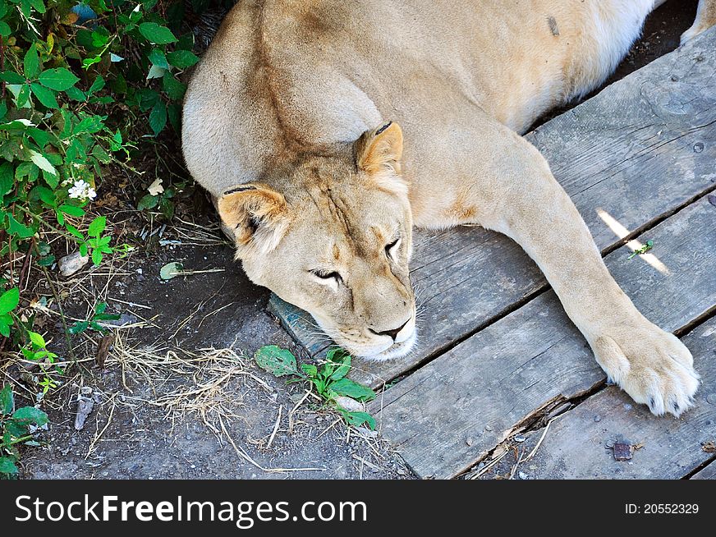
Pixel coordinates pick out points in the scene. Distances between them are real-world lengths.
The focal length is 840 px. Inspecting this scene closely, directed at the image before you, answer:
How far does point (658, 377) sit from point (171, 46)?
2459 mm

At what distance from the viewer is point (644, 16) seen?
4210 millimetres

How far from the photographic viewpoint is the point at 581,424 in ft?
9.33

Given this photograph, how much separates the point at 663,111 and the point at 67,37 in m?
2.46

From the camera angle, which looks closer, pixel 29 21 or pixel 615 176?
pixel 29 21

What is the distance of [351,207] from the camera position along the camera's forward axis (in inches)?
108

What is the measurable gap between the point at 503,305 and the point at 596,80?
1.56 meters

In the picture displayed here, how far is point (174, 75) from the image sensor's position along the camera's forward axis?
3.64 m

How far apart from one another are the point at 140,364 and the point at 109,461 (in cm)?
40

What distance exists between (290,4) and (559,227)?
1.33 metres

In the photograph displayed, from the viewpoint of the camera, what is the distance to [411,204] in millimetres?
3189

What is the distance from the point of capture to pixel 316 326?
310 cm

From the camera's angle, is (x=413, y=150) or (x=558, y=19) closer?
(x=413, y=150)

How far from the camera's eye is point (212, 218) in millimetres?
3622

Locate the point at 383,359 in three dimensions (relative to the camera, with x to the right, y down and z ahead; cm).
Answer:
(9, 32, 297)

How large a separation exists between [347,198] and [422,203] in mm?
535

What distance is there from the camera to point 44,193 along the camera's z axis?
2.86 meters

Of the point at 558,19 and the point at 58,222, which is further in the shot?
the point at 558,19

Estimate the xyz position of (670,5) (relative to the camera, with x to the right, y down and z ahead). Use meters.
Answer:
(1.63, -1.37, 4.39)

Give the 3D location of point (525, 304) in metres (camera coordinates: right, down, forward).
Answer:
(0.63, 0.13, 3.18)

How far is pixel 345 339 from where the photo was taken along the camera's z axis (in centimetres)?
288
